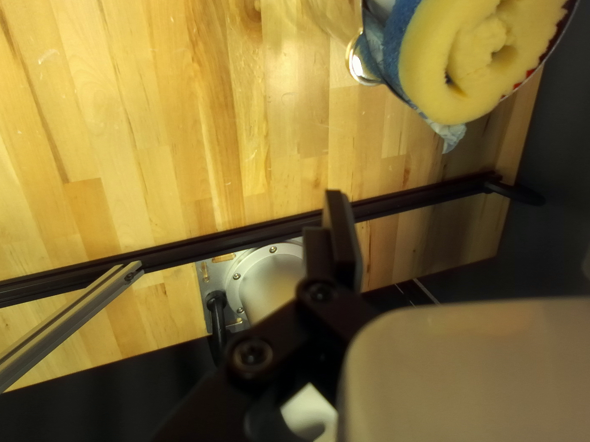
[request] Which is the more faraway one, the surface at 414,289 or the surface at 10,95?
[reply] the surface at 414,289
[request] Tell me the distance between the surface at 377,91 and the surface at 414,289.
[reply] 529mm
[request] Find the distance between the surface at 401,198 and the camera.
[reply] 568mm
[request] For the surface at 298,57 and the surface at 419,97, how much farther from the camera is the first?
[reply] 175mm
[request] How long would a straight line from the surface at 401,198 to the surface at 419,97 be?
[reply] 315mm
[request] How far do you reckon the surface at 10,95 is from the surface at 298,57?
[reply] 264mm
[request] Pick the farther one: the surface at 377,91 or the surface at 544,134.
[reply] the surface at 544,134
